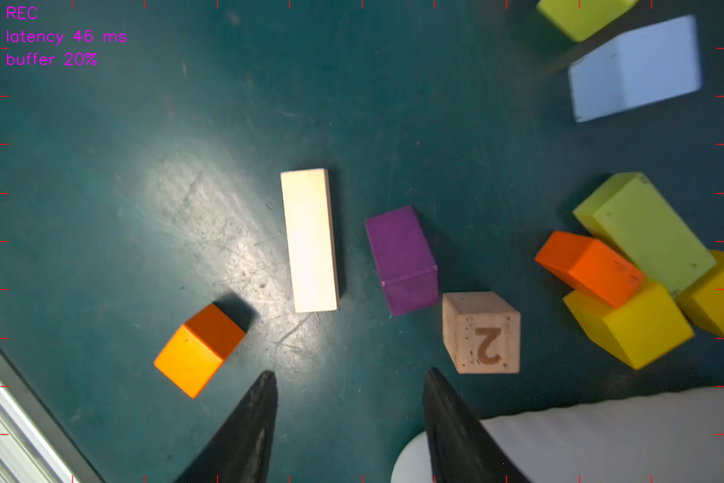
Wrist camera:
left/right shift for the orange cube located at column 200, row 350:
7.8 cm to the left
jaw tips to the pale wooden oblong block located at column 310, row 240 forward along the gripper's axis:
7.2 cm
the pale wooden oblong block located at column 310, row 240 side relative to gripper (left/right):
left
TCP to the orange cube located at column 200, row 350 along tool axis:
4.3 cm
